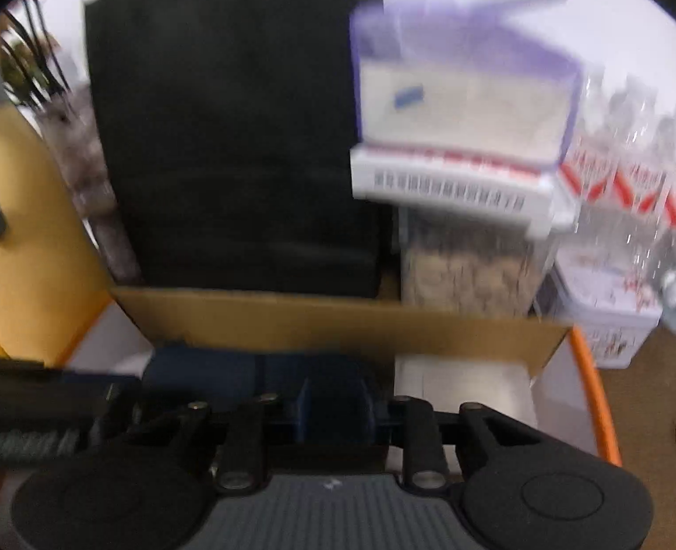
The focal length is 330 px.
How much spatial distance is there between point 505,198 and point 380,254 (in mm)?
111

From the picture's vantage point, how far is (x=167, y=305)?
0.203 m

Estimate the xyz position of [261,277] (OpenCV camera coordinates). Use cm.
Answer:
(-6.5, 0.1, 27.3)

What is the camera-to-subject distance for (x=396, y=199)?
15.6 cm

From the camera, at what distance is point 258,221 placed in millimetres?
240

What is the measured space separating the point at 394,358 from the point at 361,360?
0.79 inches

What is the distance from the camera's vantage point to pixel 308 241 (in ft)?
0.785

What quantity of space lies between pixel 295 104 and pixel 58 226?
20.1cm

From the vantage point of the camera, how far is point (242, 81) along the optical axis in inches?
6.95

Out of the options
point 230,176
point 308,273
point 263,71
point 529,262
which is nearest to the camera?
point 263,71

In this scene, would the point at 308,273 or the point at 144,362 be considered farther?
the point at 308,273

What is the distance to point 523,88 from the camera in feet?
0.361

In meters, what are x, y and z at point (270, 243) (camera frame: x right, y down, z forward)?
(-0.052, -0.025, 0.250)

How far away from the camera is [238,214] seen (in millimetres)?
242

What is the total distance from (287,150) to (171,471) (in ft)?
0.625

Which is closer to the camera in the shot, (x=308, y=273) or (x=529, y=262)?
(x=529, y=262)

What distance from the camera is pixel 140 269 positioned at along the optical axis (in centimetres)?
31.8

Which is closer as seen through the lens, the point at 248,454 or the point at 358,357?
the point at 248,454

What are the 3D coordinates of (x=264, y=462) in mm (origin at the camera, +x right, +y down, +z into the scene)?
(-15, 38, 58)

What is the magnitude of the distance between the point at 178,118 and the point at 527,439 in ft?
0.876

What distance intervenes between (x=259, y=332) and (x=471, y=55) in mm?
193

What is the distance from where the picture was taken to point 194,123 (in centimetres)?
20.3

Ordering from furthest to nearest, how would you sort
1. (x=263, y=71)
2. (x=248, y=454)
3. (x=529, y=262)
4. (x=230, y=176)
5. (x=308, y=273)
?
(x=308, y=273) > (x=230, y=176) > (x=529, y=262) > (x=263, y=71) > (x=248, y=454)
